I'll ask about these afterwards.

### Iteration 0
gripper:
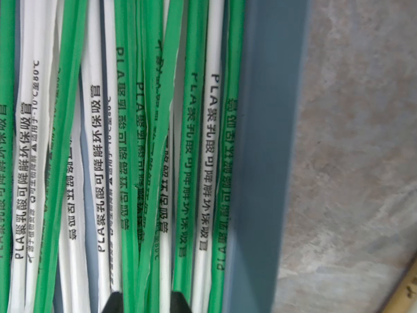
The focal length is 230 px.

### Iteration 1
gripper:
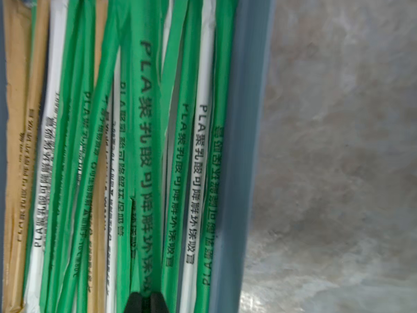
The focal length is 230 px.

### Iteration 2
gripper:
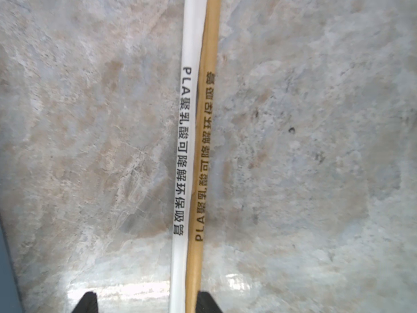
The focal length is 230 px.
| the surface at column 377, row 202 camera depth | 15.9cm |
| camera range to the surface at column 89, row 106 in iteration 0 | 12.2cm |
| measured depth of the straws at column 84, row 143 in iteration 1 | 13.9cm |
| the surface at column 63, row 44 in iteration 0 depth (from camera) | 11.2cm |
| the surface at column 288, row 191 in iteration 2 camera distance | 15.2cm |
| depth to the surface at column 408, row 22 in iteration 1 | 14.1cm |
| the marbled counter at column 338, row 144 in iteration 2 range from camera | 15.5cm |
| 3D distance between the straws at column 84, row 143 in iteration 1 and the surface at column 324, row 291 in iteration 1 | 16.3cm |
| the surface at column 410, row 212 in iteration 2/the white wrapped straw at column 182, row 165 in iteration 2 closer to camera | the white wrapped straw at column 182, row 165 in iteration 2 |
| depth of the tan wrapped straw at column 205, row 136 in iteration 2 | 13.7cm |
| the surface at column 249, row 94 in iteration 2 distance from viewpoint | 14.8cm |
